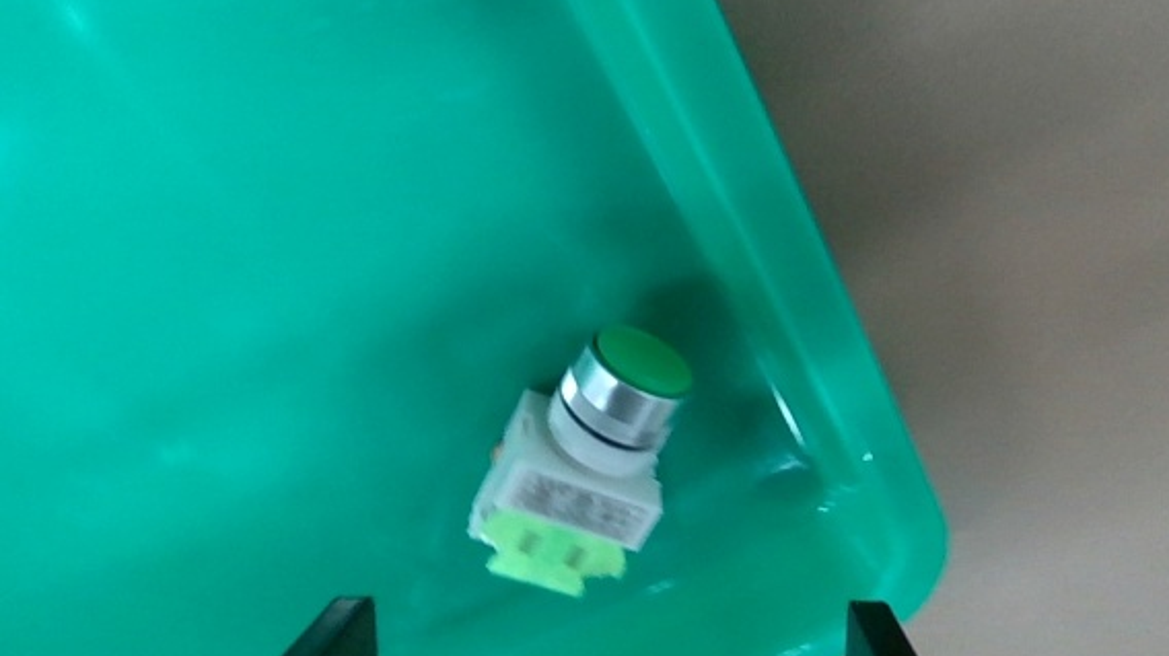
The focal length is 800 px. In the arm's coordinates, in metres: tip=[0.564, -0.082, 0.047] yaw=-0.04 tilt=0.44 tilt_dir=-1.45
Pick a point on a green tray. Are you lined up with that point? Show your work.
Green tray: pixel (248, 227)
Where the gripper would land: (611, 525)
Error right in the picture: about -0.078 m
Error up in the picture: about 0.067 m
Picture right, in the arm's axes = (cos(yaw), sin(yaw)) = (cos(-0.04), sin(-0.04)) = (0.999, -0.040)
Picture up, in the arm's axes = (-sin(yaw), cos(yaw)) = (0.040, 0.999)
Move = error right * picture right + error up * picture up = -0.078 * (0.999, -0.040) + 0.067 * (0.040, 0.999) = (-0.075, 0.070) m
Goal = tip + move = (0.564, -0.082) + (-0.075, 0.070) = (0.489, -0.012) m
Length of the move = sqrt((-0.075)^2 + 0.070^2) = 0.103 m
Lined up (within 0.02 m)? 0.103 >= 0.02, so no
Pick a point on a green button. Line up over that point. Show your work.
Green button: pixel (587, 453)
Where the gripper would land: (611, 525)
Error right in the picture: about -0.005 m
Error up in the picture: about 0.020 m
Picture right, in the arm's axes = (cos(yaw), sin(yaw)) = (cos(-0.04), sin(-0.04)) = (0.999, -0.040)
Picture up, in the arm's axes = (-sin(yaw), cos(yaw)) = (0.040, 0.999)
Move = error right * picture right + error up * picture up = -0.005 * (0.999, -0.040) + 0.020 * (0.040, 0.999) = (-0.004, 0.020) m
Goal = tip + move = (0.564, -0.082) + (-0.004, 0.020) = (0.560, -0.062) m
Length of the move = sqrt((-0.004)^2 + 0.020^2) = 0.02040 m
Already lined up (within 0.02 m)? 0.02040 >= 0.02, so no
